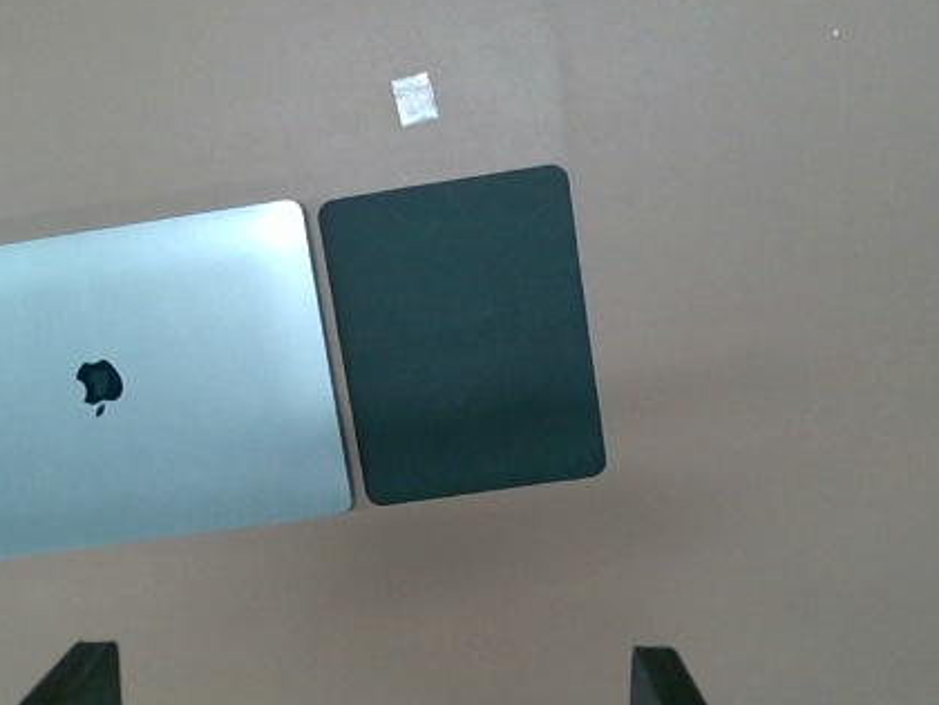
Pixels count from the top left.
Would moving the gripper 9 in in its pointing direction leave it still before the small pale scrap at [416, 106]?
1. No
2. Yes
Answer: 2
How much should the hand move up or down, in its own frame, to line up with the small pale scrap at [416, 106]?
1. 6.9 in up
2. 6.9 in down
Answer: 1
